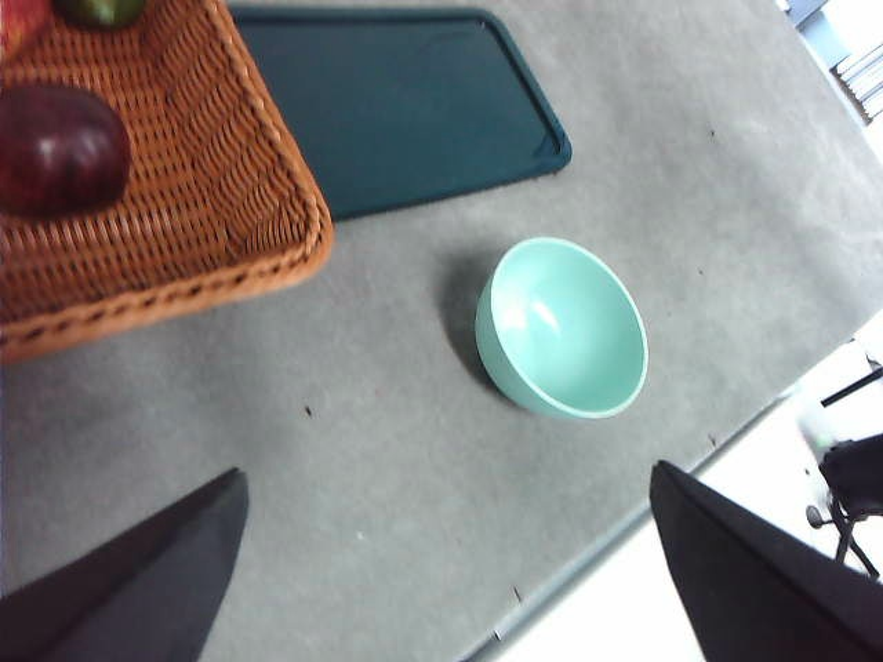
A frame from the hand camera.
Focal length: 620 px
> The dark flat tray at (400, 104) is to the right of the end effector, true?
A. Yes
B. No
B.
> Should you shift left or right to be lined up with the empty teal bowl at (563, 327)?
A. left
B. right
B.
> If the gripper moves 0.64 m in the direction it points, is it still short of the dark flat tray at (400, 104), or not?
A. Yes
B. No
B.
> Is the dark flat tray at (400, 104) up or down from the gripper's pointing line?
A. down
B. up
B.
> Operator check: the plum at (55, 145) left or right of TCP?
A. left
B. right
A.
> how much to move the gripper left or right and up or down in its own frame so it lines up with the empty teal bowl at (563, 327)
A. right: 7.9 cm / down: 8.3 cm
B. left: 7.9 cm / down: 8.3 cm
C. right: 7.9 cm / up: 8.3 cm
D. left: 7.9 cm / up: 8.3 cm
A.
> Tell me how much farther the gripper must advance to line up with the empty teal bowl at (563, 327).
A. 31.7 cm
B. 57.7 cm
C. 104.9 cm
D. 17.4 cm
A.
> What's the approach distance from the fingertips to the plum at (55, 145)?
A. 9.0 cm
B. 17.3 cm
B.
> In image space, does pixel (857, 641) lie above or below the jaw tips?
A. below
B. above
A.
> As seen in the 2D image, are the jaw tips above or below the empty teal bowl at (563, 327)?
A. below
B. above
A.
